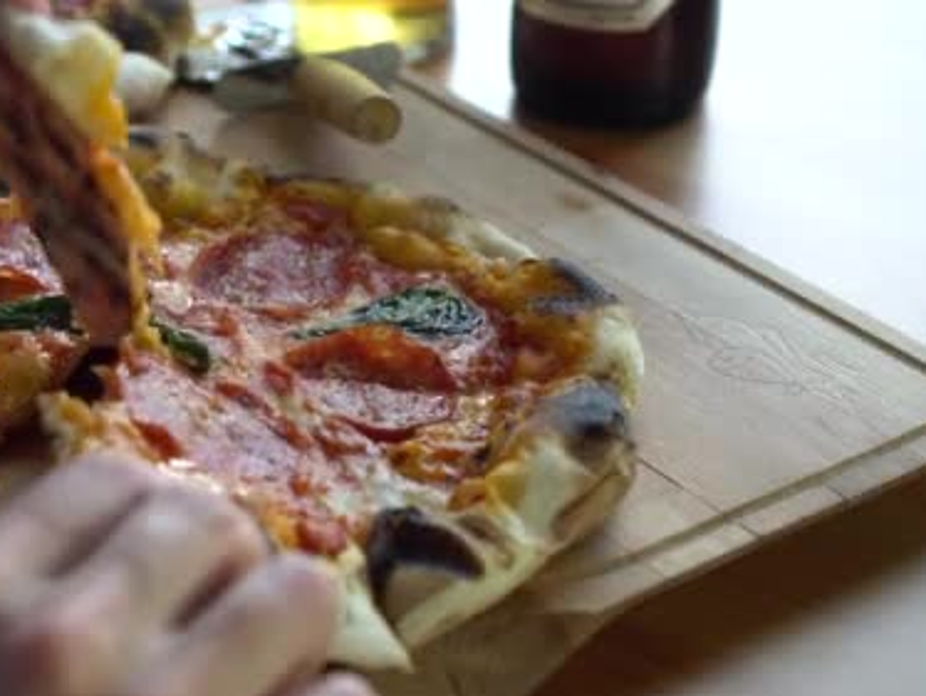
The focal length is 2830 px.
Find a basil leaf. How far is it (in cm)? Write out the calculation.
Location: (407, 315)
Endpoints: (293, 335), (479, 310)
Apparent size = sqrt((479 - 293)**2 + (335 - 310)**2) = 188 px
Physical size ~ 6.5 cm
Depth = focal length * physical size / apparent size = 2830 * 6.5 / 188 = 97.8 cm
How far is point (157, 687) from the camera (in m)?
0.644
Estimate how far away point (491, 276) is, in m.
0.993
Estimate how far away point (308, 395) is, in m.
0.944
